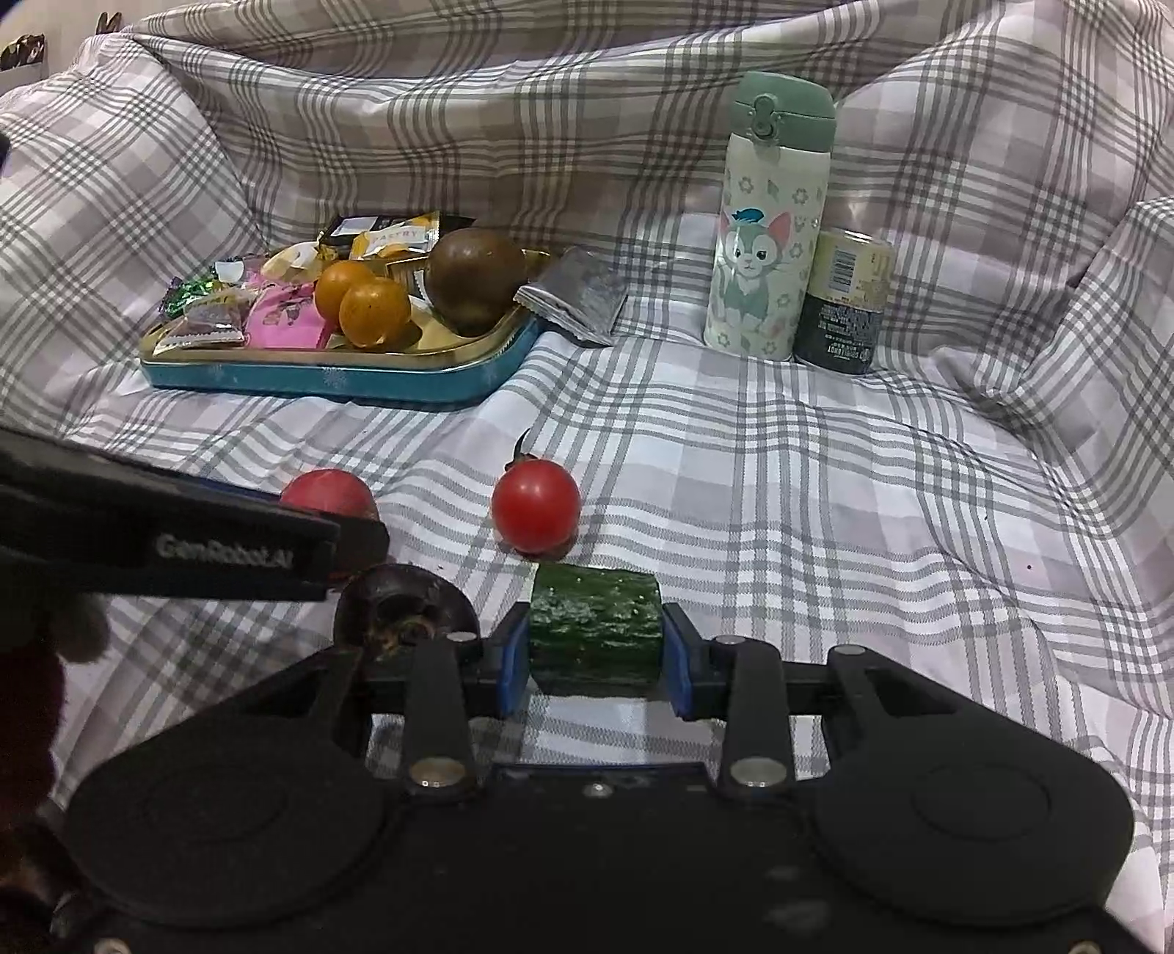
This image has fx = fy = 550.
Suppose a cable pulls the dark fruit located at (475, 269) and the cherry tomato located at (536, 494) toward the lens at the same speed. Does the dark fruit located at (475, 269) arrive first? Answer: no
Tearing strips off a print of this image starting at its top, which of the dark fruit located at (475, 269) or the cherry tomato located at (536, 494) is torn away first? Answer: the dark fruit
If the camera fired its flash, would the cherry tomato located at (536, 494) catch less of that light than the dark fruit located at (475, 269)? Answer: no
